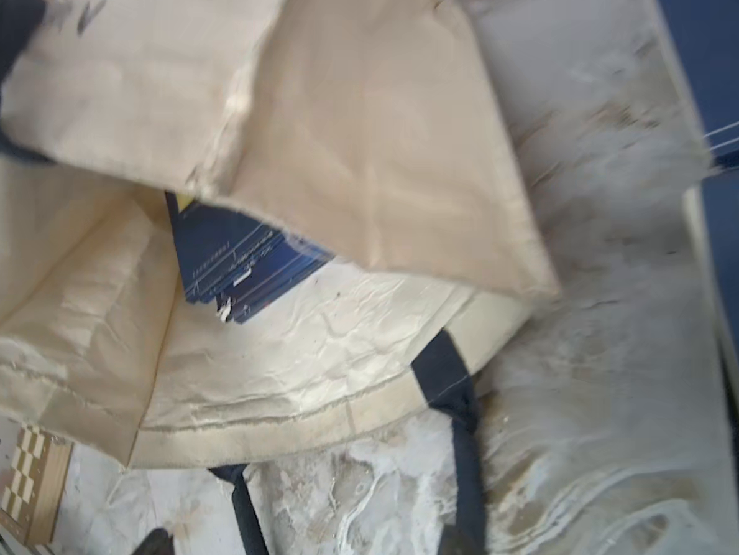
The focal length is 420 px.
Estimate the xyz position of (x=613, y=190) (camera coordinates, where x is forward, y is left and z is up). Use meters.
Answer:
(0.241, -0.122, 0.040)

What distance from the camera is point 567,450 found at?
0.211 meters

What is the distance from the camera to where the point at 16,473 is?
1.602ft

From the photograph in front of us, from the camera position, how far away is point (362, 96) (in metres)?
0.218

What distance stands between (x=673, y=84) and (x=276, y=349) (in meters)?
0.279

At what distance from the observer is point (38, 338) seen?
25.1 centimetres

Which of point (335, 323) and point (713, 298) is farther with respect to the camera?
point (335, 323)

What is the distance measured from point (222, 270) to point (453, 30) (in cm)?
22.8

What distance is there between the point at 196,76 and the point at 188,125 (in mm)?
22

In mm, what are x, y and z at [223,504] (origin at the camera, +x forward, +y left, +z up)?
(313, 119, -172)

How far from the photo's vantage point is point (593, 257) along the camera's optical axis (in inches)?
9.25

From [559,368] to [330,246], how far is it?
5.56 inches

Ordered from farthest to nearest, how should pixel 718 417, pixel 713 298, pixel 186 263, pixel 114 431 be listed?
1. pixel 186 263
2. pixel 114 431
3. pixel 718 417
4. pixel 713 298

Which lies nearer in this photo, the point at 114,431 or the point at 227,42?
the point at 227,42

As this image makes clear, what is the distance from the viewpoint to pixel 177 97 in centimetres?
14.6

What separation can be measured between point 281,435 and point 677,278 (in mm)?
237

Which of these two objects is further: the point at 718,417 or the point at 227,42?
the point at 718,417

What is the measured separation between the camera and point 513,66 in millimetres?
298

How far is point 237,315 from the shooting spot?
1.146 feet

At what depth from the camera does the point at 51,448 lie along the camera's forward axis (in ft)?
1.510

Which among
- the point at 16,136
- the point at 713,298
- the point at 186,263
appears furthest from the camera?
the point at 186,263

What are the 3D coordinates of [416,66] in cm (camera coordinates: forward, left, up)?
(25.9, -2.4, 11.2)

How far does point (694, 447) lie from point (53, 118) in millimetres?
276
